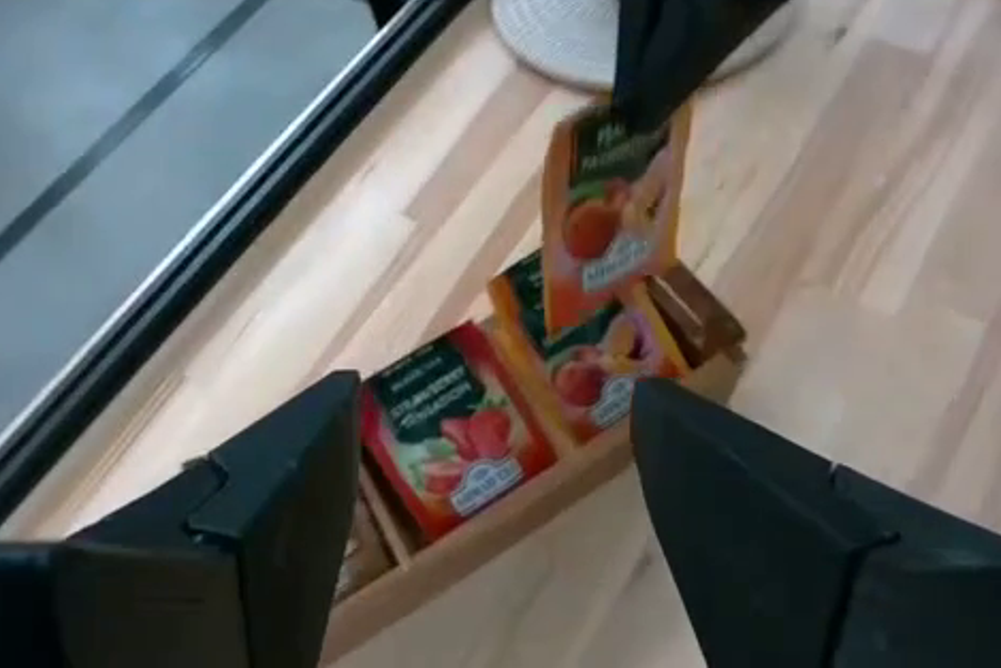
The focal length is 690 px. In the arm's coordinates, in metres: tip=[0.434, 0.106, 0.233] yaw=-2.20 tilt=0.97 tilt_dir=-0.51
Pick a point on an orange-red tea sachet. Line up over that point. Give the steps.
Orange-red tea sachet: at (607, 220)
Where the gripper would land: (560, 634)
Gap right in the picture ≈ 0.030 m
Gap up in the picture ≈ 0.108 m
Picture right, in the arm's axes = (cos(yaw), sin(yaw)) = (cos(-2.20), sin(-2.20)) = (-0.589, -0.808)
Picture up, in the arm's axes = (-sin(yaw), cos(yaw)) = (0.808, -0.589)
Move = gap right * picture right + gap up * picture up = 0.030 * (-0.589, -0.808) + 0.108 * (0.808, -0.589) = (0.070, -0.088) m
Goal = tip + move = (0.434, 0.106) + (0.070, -0.088) = (0.504, 0.018) m
Length of the move = sqrt(0.070^2 + (-0.088)^2) = 0.112 m
Already lined up (within 0.02 m)? 0.112 >= 0.02, so no
